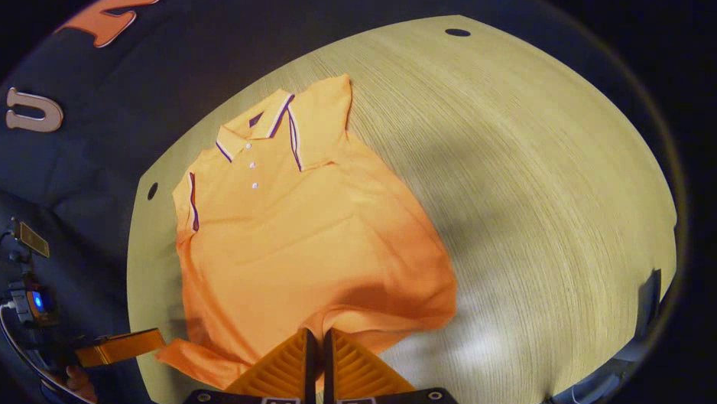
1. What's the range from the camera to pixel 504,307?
164 mm
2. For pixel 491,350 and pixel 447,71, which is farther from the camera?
pixel 447,71
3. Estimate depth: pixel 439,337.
171 mm
